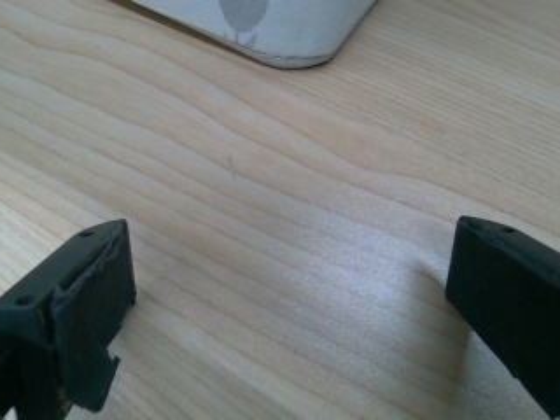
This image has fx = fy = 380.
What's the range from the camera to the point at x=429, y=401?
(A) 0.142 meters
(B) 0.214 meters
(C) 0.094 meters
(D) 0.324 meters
C
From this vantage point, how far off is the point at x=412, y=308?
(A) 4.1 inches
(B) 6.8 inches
A
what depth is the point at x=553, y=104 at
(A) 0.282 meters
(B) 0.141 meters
B
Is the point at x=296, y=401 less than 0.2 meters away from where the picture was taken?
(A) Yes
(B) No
A
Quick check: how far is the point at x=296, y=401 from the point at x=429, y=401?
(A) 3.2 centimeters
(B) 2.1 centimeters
A
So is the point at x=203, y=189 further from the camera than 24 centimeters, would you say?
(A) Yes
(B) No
B
